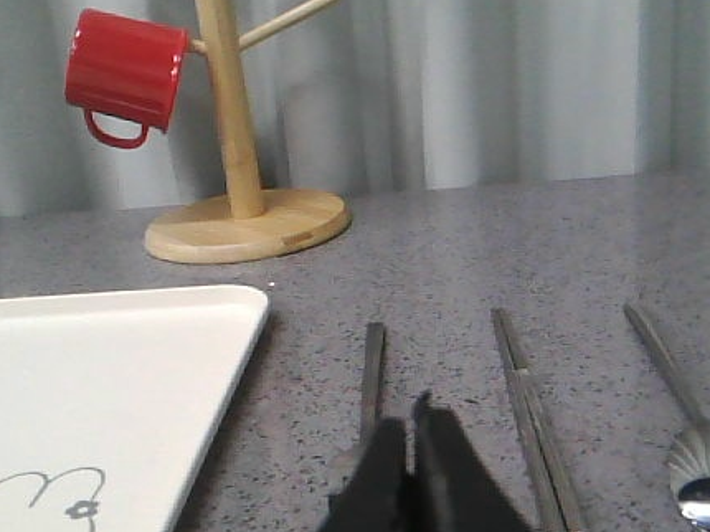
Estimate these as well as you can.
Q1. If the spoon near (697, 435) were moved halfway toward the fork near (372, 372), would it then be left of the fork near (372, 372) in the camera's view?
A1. no

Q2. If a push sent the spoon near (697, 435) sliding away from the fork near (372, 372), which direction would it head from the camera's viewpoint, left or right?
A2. right

